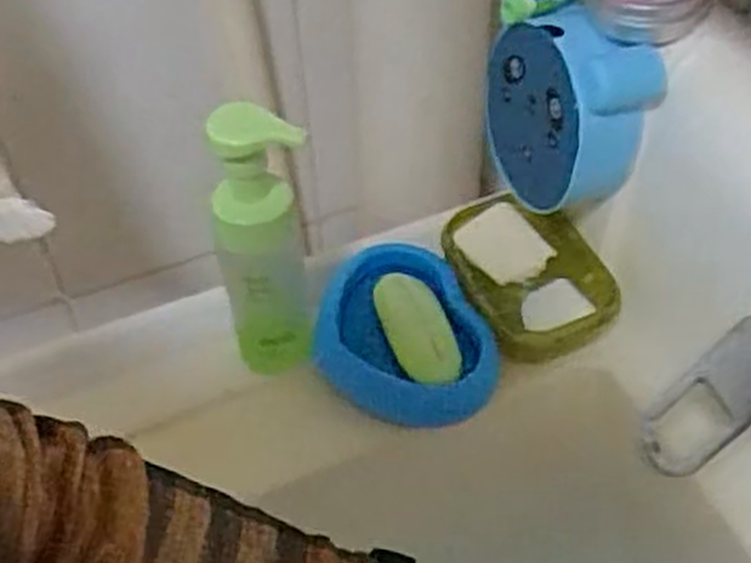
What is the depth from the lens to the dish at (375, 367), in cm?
60.6
